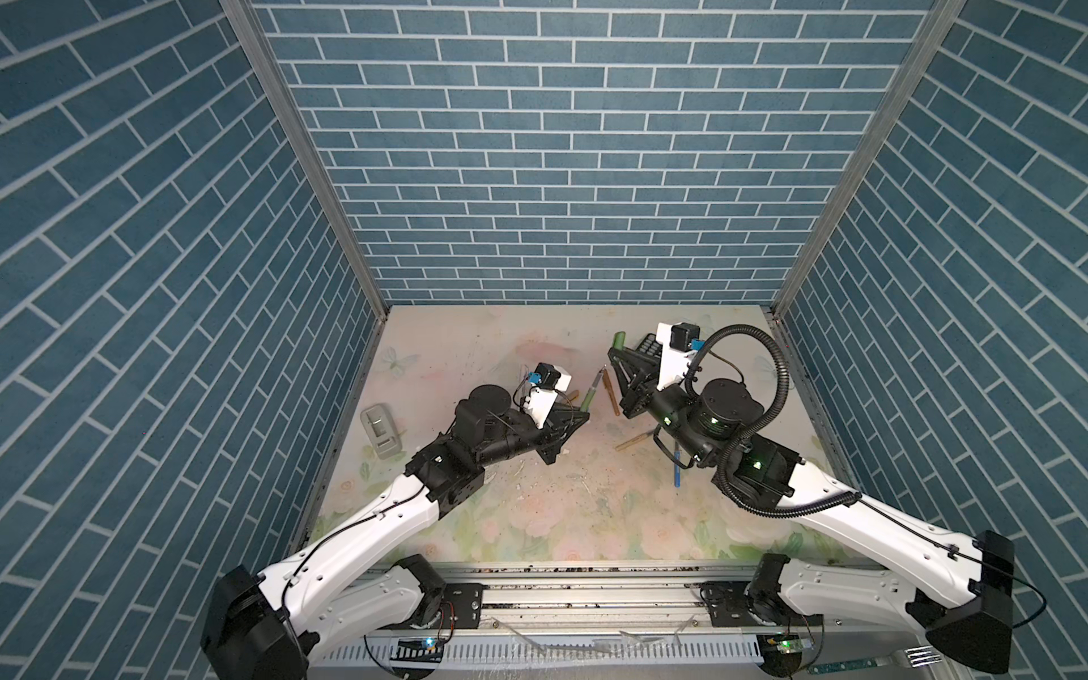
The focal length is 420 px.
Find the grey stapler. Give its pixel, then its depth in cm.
(378, 420), 96.9 cm
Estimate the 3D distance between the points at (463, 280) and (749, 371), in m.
0.825
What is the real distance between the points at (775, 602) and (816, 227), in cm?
86.7
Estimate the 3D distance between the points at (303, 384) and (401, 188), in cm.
49.5
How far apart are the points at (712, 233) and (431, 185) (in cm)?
70.7
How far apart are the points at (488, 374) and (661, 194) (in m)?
0.619
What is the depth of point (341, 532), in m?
0.461
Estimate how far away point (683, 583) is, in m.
0.788
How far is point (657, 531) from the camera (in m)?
0.838
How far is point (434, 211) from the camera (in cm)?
102.4
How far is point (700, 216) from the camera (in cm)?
103.7
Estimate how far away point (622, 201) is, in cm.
99.9
